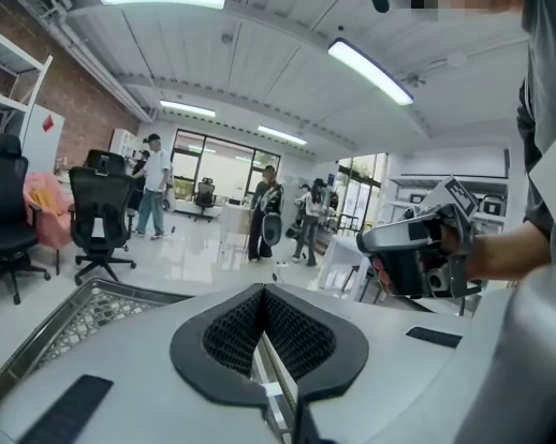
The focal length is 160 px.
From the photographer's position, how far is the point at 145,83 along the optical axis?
1.823 m

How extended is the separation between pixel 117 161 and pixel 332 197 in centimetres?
578.4

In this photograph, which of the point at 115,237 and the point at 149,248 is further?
the point at 149,248

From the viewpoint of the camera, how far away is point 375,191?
20.851ft

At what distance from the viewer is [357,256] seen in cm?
216.6

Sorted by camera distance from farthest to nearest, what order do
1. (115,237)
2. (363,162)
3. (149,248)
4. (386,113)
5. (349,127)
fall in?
(363,162) > (349,127) > (386,113) > (149,248) > (115,237)

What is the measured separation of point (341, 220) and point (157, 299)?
6289 mm

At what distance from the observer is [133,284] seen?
3.722ft

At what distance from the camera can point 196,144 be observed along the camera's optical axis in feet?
13.203

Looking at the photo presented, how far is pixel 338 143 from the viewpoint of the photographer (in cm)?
362.0

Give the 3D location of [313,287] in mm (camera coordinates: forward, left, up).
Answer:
(2159, -494, -899)

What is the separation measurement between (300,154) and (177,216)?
4.193 metres

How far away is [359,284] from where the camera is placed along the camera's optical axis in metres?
1.664

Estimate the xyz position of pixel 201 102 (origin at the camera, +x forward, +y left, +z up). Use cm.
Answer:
(283.5, 169.1, 269.0)

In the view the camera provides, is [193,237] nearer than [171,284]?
No

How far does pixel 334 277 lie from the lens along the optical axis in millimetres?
2562

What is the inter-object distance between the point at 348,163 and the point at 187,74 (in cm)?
565.1
